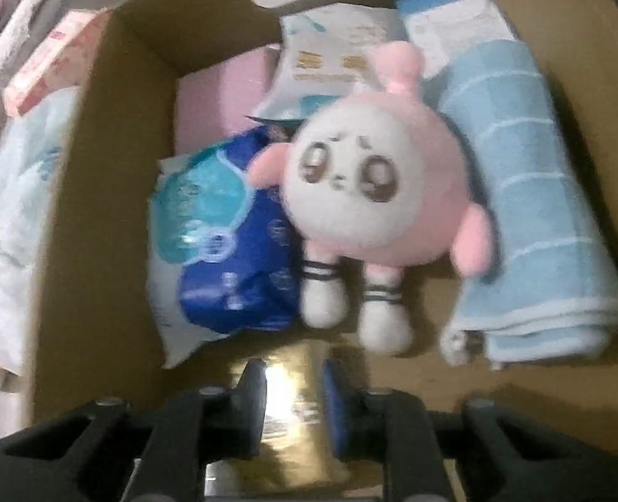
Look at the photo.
distance camera the surface at (x=171, y=416)
8.2 cm
What is the distance between the camera and the surface at (x=469, y=157)?
21.6 cm
Next: the surface at (x=575, y=40) or the surface at (x=180, y=370), which is closer to the camera?
the surface at (x=575, y=40)
What depth does the camera see the surface at (x=451, y=429) at?
8.4 cm
Distance from the surface at (x=171, y=416) to the surface at (x=469, y=157)?
18.7 cm
How far from the surface at (x=180, y=370) is the surface at (x=551, y=264)?
21.3 cm
Is the surface at (x=445, y=428) at less than 20 cm from the camera? Return a boolean.
true
Depth of the surface at (x=551, y=264) from the viewer?
17.7 cm
